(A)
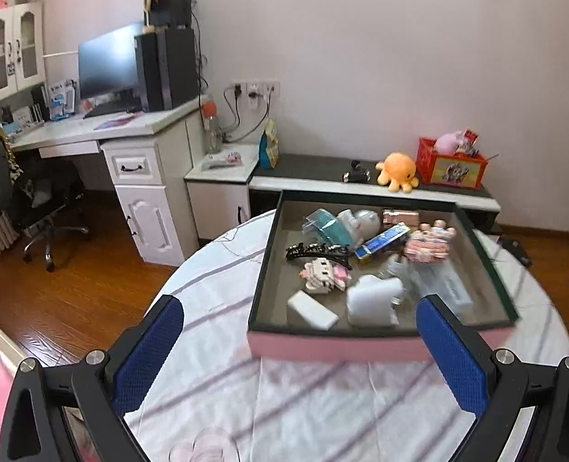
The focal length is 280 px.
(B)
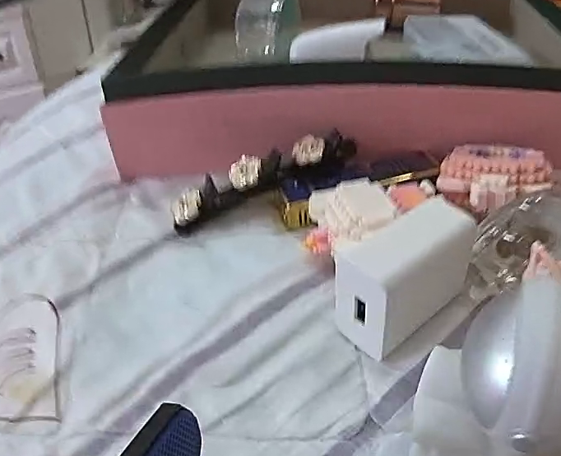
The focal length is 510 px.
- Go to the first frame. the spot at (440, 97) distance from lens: 112.1 centimeters
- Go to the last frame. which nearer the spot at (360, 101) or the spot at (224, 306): the spot at (224, 306)
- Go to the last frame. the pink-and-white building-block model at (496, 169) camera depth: 20.1 centimeters
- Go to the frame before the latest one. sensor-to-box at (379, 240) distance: 35.5 centimeters
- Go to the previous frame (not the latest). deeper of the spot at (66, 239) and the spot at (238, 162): the spot at (66, 239)
